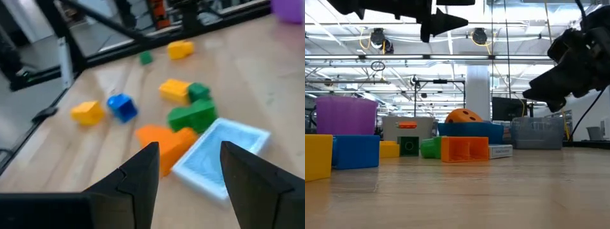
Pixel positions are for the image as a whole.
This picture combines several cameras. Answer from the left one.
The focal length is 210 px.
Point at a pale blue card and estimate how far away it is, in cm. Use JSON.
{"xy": [208, 154], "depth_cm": 22.2}
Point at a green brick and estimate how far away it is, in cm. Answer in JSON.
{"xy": [191, 116], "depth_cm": 26.4}
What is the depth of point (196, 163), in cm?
21.7
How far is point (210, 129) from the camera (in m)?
0.249
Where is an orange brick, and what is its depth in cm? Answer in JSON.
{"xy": [165, 146], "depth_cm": 23.2}
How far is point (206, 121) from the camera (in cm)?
26.9
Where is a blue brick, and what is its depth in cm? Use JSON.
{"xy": [122, 106], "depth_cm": 34.0}
